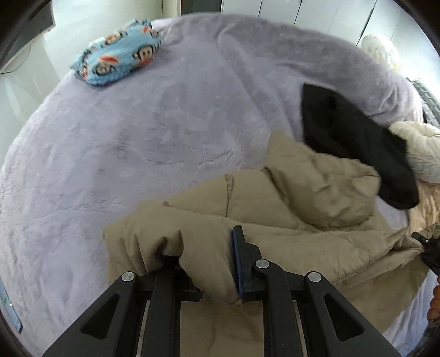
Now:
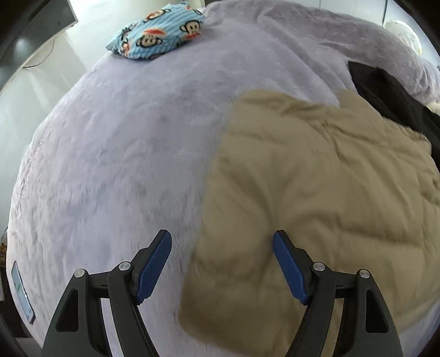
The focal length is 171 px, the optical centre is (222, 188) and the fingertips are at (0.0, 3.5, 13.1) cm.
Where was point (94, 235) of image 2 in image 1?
[61, 263]
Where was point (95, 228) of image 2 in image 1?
[61, 259]
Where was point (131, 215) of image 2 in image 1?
[83, 253]
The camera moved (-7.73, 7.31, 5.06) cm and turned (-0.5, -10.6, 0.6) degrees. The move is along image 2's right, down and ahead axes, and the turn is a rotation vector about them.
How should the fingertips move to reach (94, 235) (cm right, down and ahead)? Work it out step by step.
Same point in image 1: (61, 263)
Lens distortion: too large to triangulate
Depth by eye ≈ 17.5 cm
Right of the camera ≈ -17.1 cm
Down from the camera ≈ 6.3 cm
From the fingertips = (right, down, depth) - fingertips = (-17.1, 6.3, 17.5) - (0.0, 3.5, 13.1) = (-17.1, 2.8, 4.4) cm
Would closing now pinch that exact spot? no
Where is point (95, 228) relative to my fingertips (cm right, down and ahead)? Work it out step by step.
Same point in image 1: (61, 259)
Lens distortion: too large to triangulate
Depth by eye ≈ 17.8 cm
Right of the camera ≈ -16.9 cm
Down from the camera ≈ 5.4 cm
From the fingertips = (right, down, depth) - fingertips = (-16.9, 5.4, 17.8) - (0.0, 3.5, 13.1) = (-16.9, 1.9, 4.7) cm
Would closing now pinch that exact spot? no
